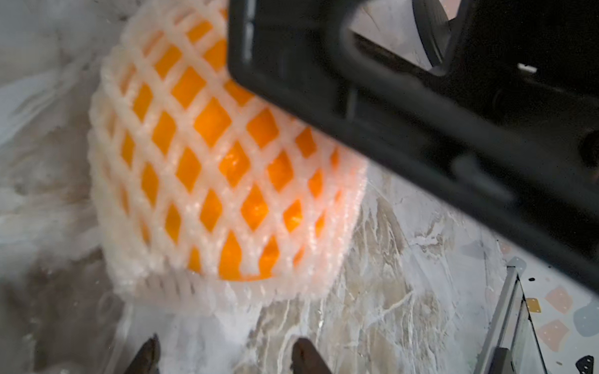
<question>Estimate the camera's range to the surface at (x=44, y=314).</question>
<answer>Its depth is about 3.0 inches.</answer>
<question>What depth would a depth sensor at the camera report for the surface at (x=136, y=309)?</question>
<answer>3.9 inches, roughly.</answer>
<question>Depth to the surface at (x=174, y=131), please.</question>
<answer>Somewhere near 2.5 inches.</answer>
